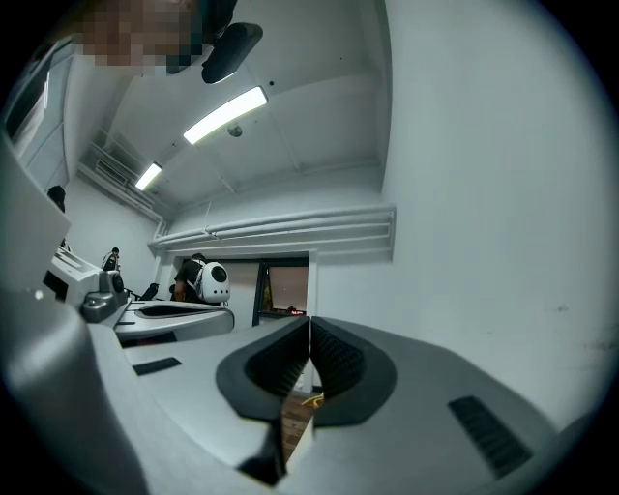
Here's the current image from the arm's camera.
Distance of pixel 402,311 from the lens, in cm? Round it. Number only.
109

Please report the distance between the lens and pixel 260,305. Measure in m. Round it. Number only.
2.04

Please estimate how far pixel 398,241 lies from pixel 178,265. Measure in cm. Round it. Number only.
406

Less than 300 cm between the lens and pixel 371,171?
Yes

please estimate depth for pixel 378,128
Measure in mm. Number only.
1493

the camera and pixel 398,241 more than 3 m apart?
No

